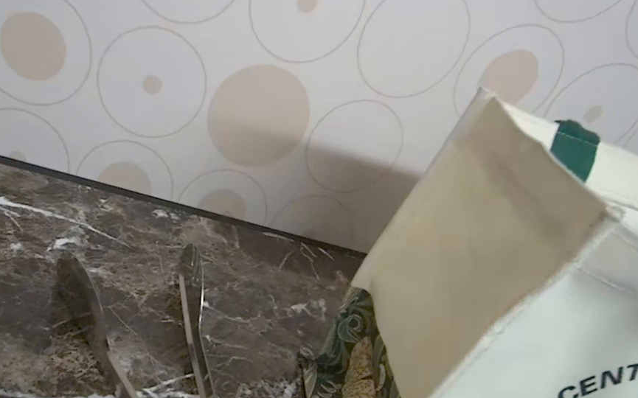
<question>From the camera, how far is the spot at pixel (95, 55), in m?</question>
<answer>Estimated at 0.425 metres.</answer>
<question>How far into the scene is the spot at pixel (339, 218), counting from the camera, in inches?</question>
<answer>Close to 23.5 inches.</answer>
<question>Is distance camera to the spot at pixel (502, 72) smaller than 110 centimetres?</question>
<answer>yes</answer>
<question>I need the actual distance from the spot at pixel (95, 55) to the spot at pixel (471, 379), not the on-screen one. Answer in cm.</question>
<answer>That's roughly 38.0 centimetres.</answer>
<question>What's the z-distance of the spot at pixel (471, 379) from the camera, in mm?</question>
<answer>Around 268 millimetres.</answer>
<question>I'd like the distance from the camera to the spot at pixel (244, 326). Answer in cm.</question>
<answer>Somewhere near 41.1 centimetres.</answer>
